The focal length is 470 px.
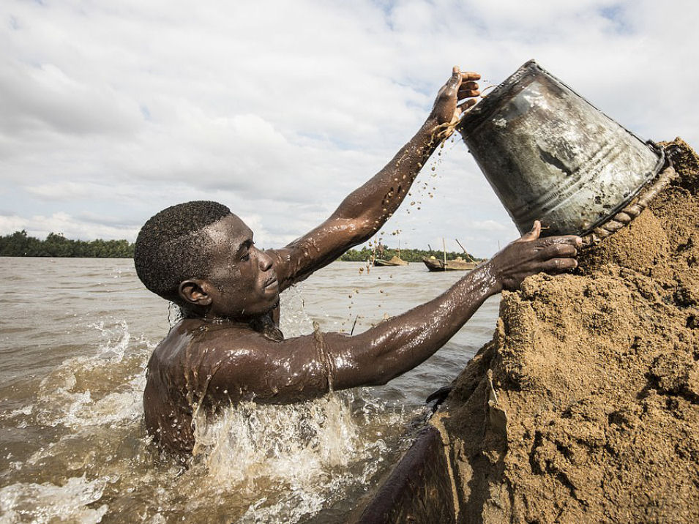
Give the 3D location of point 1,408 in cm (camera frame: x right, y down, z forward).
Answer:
(-263, 110, 353)

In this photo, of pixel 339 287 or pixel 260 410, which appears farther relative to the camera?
pixel 339 287

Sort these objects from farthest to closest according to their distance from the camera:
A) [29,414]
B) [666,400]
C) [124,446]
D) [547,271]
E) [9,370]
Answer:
[9,370] > [29,414] > [124,446] > [547,271] > [666,400]

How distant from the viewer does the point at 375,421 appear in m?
3.16

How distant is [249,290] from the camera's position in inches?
91.5

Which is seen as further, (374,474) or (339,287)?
(339,287)

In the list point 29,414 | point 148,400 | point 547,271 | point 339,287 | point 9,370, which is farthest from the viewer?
point 339,287

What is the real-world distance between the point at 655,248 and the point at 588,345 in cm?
66

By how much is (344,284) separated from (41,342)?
8.46 meters

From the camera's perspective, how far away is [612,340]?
170 centimetres

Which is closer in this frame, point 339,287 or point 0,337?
point 0,337

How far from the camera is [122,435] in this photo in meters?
3.03

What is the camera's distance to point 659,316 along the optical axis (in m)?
1.75

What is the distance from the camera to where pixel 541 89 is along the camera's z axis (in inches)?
82.2

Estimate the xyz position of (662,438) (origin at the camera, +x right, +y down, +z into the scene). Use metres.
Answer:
(0.97, 0.55, 1.44)

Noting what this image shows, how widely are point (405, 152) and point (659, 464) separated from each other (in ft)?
6.45

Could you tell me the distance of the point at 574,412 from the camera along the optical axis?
5.18ft

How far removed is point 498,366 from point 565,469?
42cm

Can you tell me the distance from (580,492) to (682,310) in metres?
0.87

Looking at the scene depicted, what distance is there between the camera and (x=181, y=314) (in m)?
2.70

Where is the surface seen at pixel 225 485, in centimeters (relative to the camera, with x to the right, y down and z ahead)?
(-64, 114, 238)

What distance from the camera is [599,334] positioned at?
1.73m

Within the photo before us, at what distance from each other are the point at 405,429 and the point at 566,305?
148 cm
